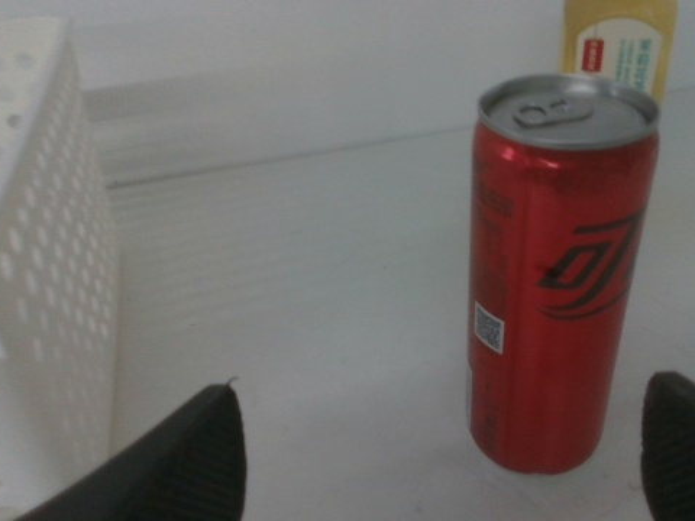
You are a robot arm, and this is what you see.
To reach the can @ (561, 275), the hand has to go right.
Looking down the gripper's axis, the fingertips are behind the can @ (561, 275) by 3.2 inches.
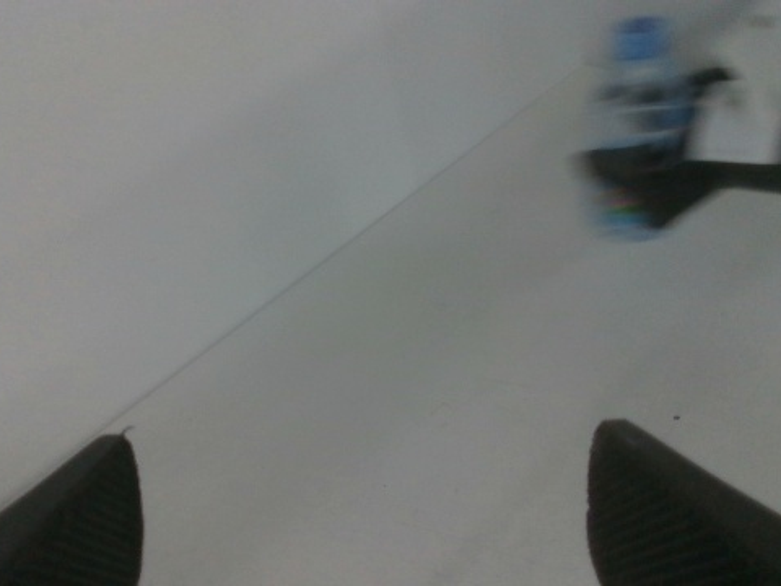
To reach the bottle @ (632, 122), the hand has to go right.
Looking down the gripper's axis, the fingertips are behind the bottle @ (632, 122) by 15.1 inches.
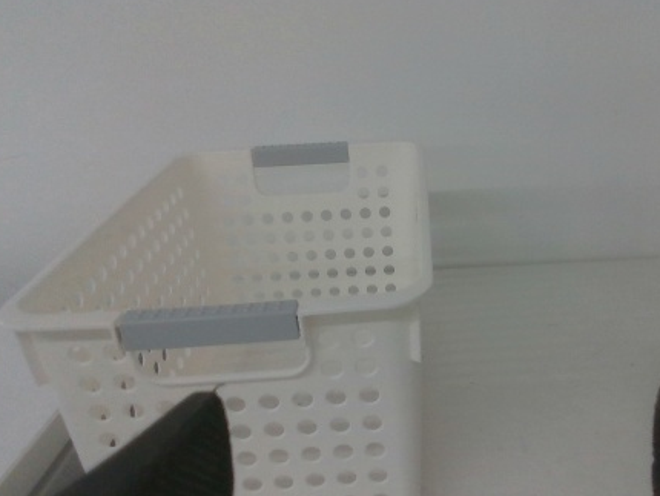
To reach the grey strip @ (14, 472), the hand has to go left.
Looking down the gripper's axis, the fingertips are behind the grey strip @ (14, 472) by 9.3 inches.
